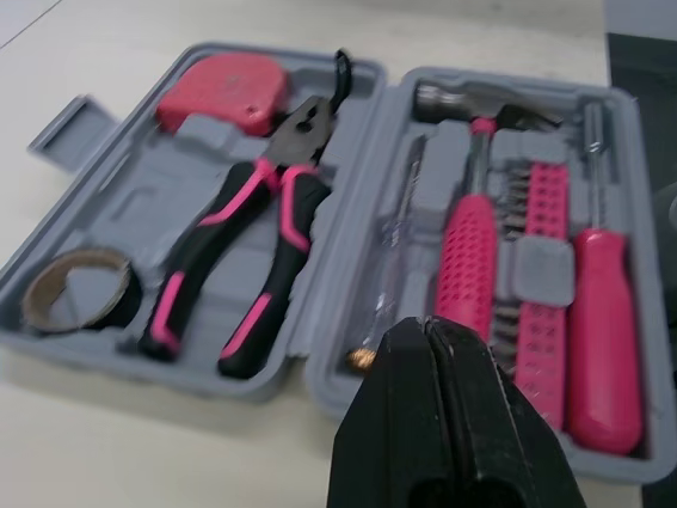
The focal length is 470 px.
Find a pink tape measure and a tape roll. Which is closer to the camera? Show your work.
Pink tape measure: pixel (234, 99), depth ≈ 24.4 cm
Tape roll: pixel (79, 293), depth ≈ 18.5 cm
Compare the depths: 18.5 < 24.4
Closer to the camera: tape roll
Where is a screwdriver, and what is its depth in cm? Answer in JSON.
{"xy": [602, 332], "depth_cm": 17.2}
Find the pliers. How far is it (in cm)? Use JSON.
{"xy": [296, 216], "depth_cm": 19.9}
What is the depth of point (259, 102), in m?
0.24
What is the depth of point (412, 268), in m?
0.20
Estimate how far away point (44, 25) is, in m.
0.32
